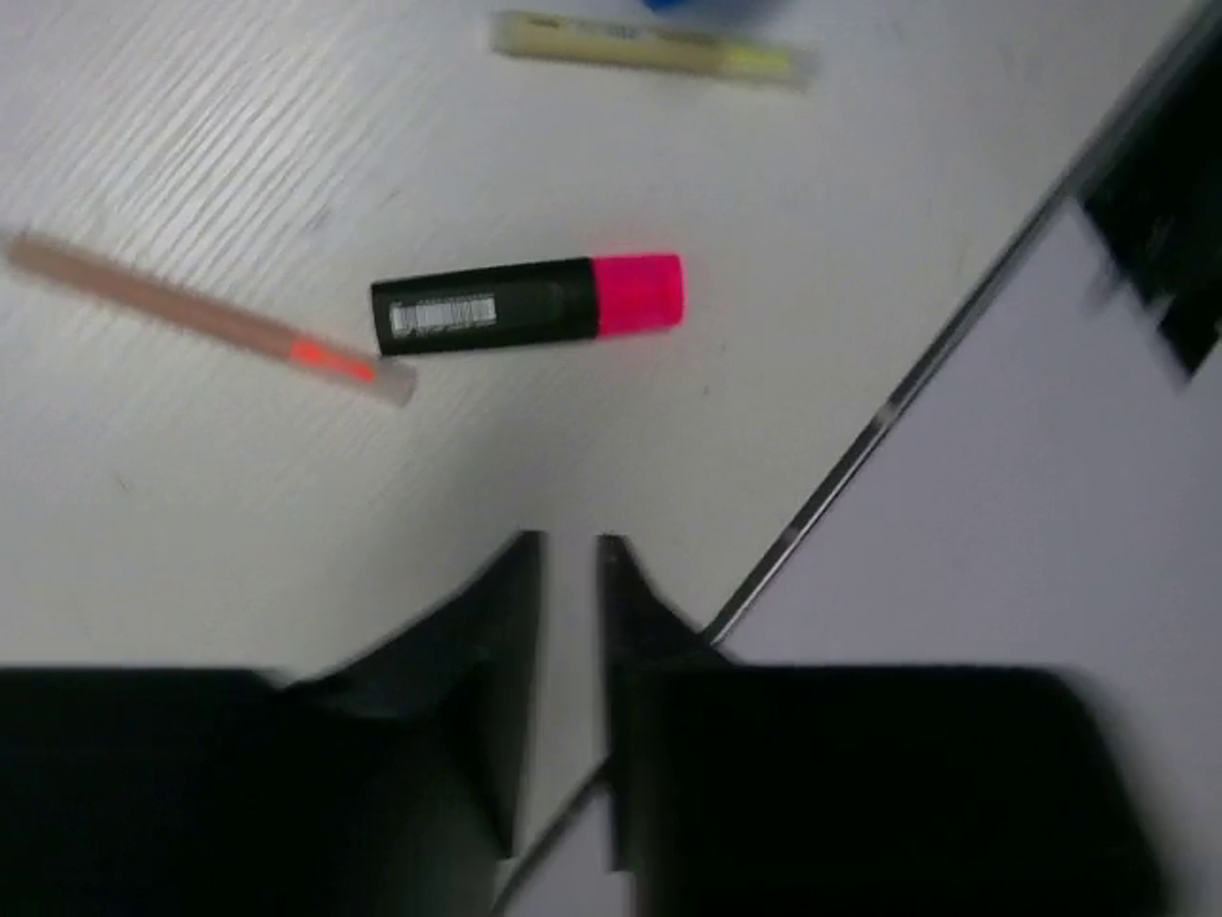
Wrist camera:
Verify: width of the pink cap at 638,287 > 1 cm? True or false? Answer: true
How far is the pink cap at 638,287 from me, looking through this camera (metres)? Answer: Maybe 0.26 m.
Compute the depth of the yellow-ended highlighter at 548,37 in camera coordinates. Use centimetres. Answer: About 24 cm.
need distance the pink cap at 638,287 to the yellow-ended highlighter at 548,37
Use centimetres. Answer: The distance is about 8 cm.
